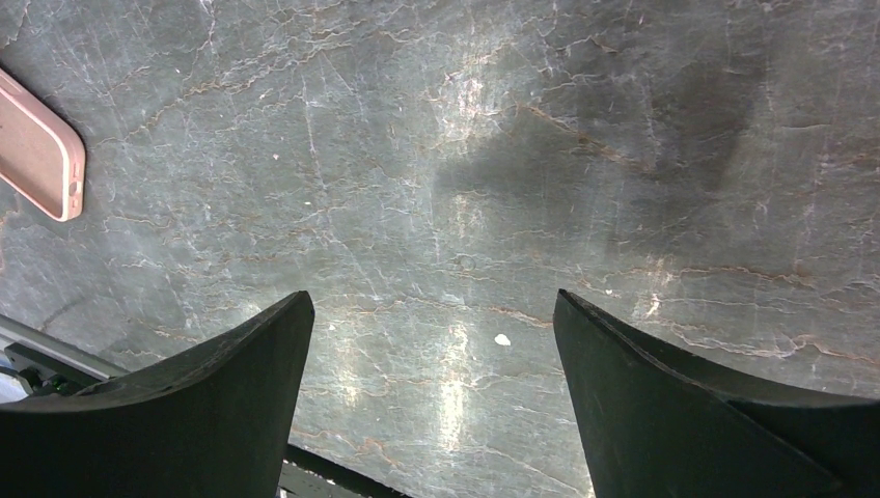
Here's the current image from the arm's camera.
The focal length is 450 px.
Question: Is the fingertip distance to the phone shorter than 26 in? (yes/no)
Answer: yes

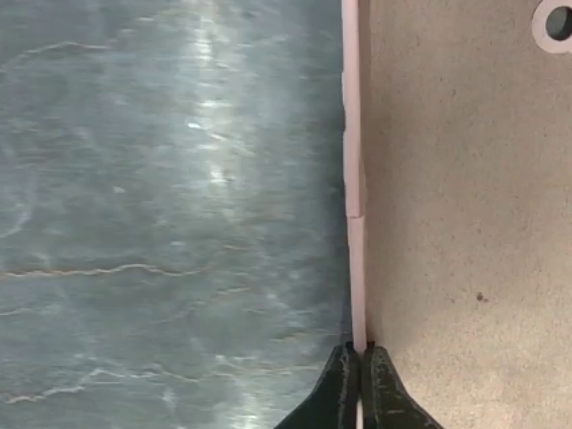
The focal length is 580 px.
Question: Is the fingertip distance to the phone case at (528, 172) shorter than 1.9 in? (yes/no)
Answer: no

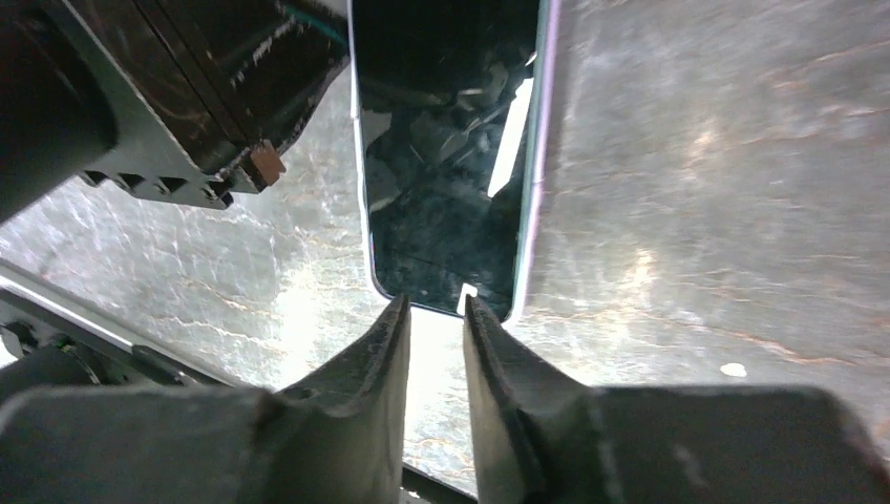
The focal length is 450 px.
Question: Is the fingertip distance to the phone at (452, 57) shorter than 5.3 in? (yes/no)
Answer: yes

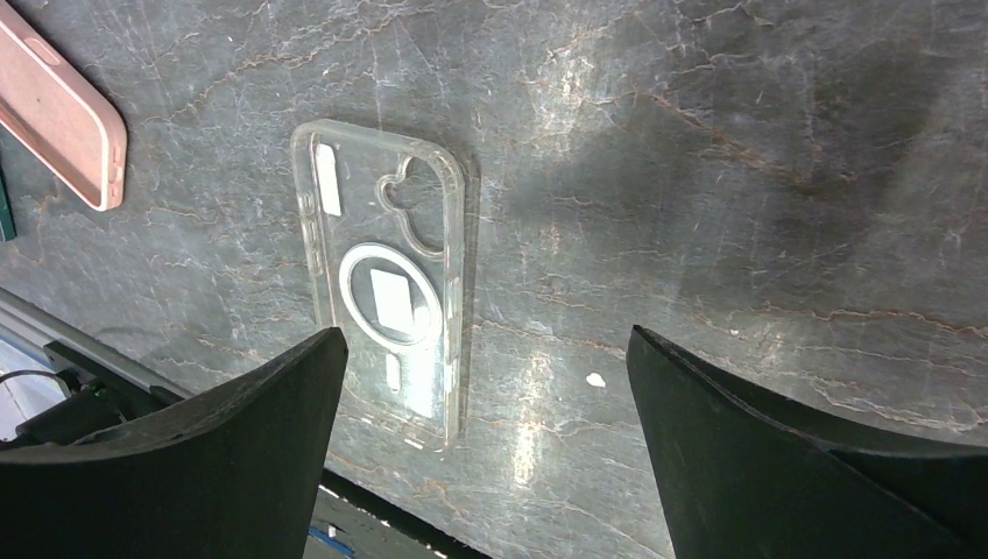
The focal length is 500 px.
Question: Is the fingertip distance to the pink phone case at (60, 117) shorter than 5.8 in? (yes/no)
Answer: no

